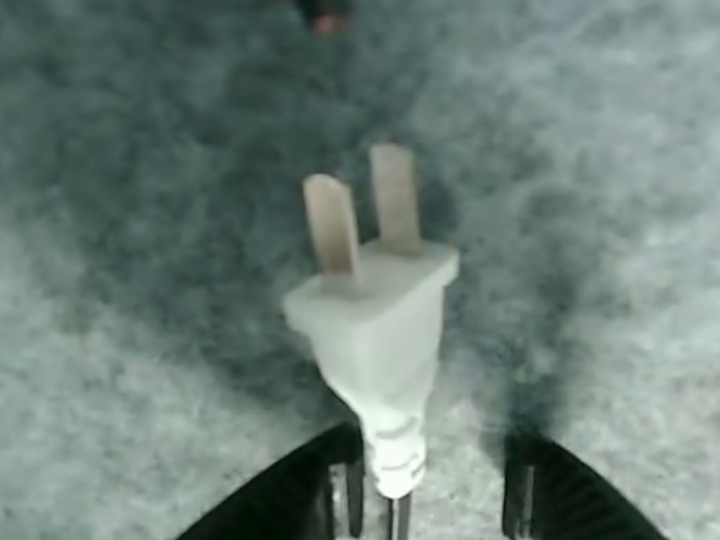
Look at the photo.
What depth would a depth sensor at the camera report for pixel (428, 168)? A rough figure will do.
10cm

Please compute the straight-line distance between pixel (450, 99) and pixel (152, 332). A rough figure will do.
6cm

distance pixel (493, 465) and pixel (428, 168)
A rough figure will do.
5cm

